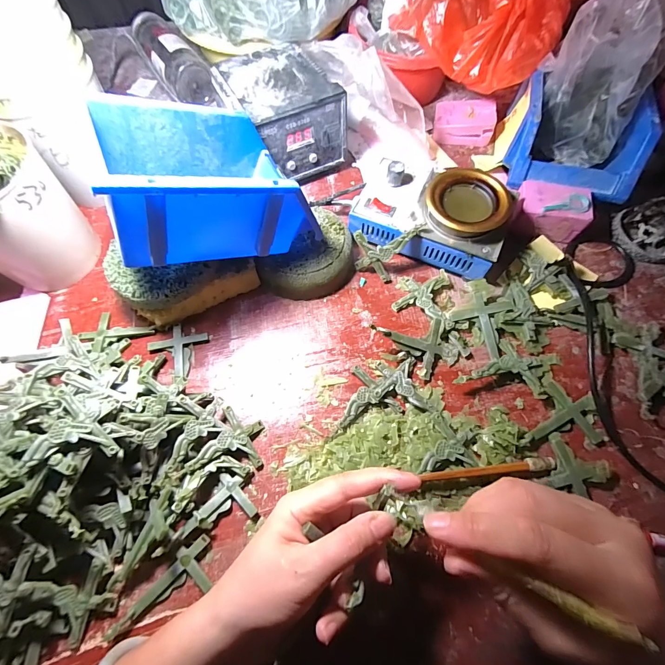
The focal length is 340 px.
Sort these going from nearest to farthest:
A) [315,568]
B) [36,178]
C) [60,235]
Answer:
[315,568] < [36,178] < [60,235]

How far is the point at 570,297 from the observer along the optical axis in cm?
35.6

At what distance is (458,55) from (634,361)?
14.70 inches

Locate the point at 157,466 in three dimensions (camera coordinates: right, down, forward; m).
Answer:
(-0.145, 0.110, 0.273)

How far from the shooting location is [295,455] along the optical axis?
296 millimetres

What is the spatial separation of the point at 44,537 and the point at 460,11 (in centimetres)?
63.1

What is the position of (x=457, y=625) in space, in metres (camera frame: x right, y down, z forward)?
(0.090, 0.213, 0.250)

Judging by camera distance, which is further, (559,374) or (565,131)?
(565,131)

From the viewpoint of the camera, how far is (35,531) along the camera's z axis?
0.229 meters

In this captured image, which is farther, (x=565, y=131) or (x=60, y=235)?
(x=565, y=131)

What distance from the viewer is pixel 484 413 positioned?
0.315m

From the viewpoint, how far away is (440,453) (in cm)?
28.7

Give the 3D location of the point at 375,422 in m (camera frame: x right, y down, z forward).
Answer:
(0.037, 0.080, 0.307)

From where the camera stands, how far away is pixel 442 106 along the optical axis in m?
0.457

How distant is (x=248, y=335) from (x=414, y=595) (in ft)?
0.844

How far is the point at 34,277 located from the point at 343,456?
0.358 metres

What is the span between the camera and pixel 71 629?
235 mm

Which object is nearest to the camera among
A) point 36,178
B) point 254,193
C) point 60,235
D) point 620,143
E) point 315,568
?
point 315,568

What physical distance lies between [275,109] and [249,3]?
144 millimetres

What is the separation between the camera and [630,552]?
161 millimetres

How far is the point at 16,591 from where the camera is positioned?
0.214 meters

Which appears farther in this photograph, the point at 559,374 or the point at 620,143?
the point at 620,143

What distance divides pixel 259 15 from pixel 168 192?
1.005 feet
